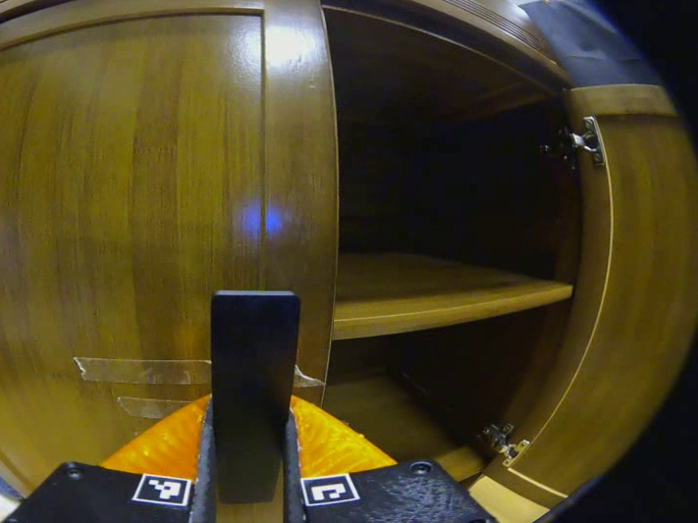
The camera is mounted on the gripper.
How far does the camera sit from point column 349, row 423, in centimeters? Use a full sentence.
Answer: In this image, the depth of point column 349, row 423 is roughly 40.9 centimeters.
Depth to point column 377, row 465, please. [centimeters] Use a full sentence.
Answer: Seen from the camera, point column 377, row 465 lies at a depth of 7.8 centimeters.
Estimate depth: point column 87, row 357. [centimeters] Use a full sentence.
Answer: Along the camera's viewing axis, point column 87, row 357 is 10.1 centimeters out.
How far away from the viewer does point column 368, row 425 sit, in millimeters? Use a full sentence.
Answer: In camera coordinates, point column 368, row 425 has a depth of 405 millimeters.
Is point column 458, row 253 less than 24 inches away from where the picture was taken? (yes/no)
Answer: yes
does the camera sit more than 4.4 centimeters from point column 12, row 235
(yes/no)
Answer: yes
